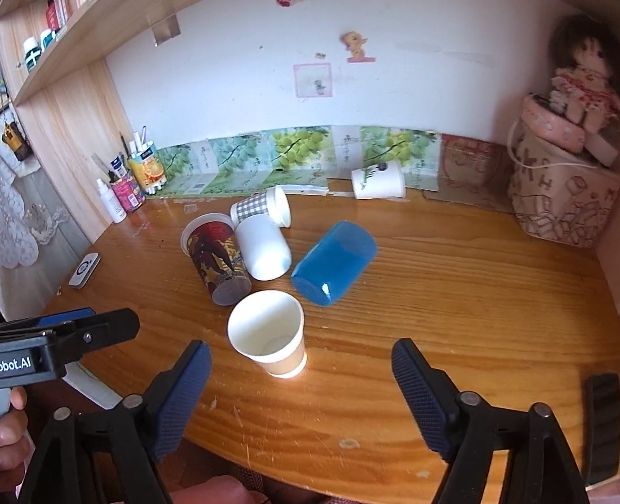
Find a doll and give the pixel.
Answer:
(585, 76)

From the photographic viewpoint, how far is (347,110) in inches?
18.89

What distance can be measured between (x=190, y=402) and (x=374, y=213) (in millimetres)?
426

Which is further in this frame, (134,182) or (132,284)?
(134,182)

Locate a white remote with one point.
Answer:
[83, 270]

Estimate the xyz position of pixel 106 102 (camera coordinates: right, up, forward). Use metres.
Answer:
(-0.545, 0.419, 0.518)

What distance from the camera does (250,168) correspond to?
0.64m

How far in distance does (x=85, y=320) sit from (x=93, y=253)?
0.57 m

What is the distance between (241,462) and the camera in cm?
21.7

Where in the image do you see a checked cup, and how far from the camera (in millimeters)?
(260,209), 428 millimeters

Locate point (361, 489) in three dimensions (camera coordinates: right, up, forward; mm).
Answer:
(51, -221, 186)

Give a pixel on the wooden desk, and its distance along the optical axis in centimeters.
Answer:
(456, 310), 30.8 centimeters

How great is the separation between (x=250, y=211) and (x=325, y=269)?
0.18 m

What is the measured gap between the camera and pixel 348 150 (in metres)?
0.54

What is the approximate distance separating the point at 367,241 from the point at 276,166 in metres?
0.36

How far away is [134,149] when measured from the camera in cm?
58.7

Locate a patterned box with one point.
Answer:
(563,195)

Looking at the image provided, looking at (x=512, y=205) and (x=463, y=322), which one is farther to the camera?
(x=512, y=205)

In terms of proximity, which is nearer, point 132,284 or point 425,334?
point 425,334

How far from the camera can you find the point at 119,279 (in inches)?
17.57

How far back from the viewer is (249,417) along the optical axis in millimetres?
254

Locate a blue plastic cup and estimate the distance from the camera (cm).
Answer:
[334, 263], 32.7 cm

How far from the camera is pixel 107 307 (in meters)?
0.40
